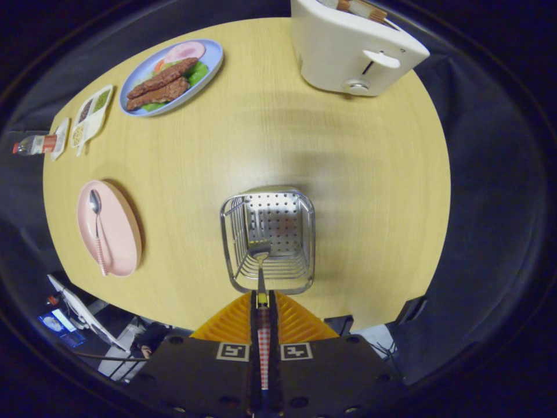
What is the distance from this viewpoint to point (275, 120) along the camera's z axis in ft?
0.736

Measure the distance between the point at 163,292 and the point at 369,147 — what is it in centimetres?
45.6

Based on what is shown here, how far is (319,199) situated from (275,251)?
0.323 feet

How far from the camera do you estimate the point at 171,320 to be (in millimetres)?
294

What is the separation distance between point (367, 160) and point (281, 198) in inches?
5.34

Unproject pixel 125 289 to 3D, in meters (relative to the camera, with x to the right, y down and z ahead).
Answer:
(-0.353, 0.216, 0.282)

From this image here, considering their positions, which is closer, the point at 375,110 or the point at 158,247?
the point at 375,110

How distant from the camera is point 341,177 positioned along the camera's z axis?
0.774 feet

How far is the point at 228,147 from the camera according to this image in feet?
0.768

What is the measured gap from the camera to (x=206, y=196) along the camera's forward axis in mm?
248

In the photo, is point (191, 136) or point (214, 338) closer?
point (214, 338)

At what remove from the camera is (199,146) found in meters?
0.234

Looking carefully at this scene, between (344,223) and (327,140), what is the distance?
0.129 metres

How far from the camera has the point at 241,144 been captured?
23.3 centimetres

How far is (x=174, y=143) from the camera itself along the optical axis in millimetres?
233

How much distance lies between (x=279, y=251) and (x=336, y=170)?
0.146m

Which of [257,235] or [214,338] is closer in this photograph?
[214,338]

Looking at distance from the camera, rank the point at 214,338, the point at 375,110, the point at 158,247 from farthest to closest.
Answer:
the point at 158,247
the point at 375,110
the point at 214,338

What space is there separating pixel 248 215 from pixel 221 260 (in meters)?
0.100

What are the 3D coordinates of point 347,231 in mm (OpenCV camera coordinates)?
(97, 35, 248)

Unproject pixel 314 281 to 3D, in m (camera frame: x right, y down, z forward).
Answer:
(0.056, 0.127, 0.263)

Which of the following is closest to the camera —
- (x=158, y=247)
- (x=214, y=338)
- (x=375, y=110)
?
(x=214, y=338)

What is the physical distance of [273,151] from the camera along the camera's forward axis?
0.766ft
